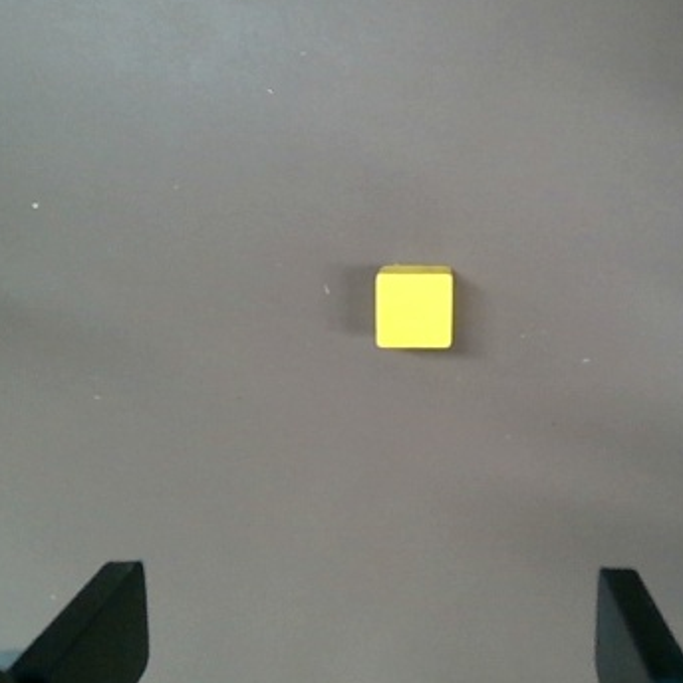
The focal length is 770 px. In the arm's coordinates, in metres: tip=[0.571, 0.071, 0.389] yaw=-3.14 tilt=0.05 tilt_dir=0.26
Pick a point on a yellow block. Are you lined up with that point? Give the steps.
Yellow block: at (413, 292)
Going straight down, the gripper lands at: (436, 328)
Error right in the image: about -0.015 m
Error up in the image: about 0.023 m
Image right, in the arm's axes = (cos(yaw), sin(yaw)) = (cos(-3.14), sin(-3.14)) = (-1.000, -0.002)
Image up, in the arm's axes = (-sin(yaw), cos(yaw)) = (0.002, -1.000)
Move = error right * image right + error up * image up = -0.015 * (-1.000, -0.002) + 0.023 * (0.002, -1.000) = (0.015, -0.023) m
Target = tip + move = (0.571, 0.071) + (0.015, -0.023) = (0.586, 0.048) m
Length of the move = sqrt(0.015^2 + (-0.023)^2) = 0.027 m
Lined up (within 0.02 m)? 0.027 >= 0.02, so no
